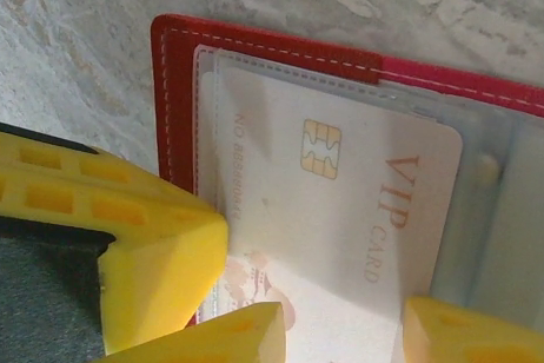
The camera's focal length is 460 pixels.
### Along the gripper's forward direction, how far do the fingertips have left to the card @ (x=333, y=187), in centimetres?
about 1.3 centimetres

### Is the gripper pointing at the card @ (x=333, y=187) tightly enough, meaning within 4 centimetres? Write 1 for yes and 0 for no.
1

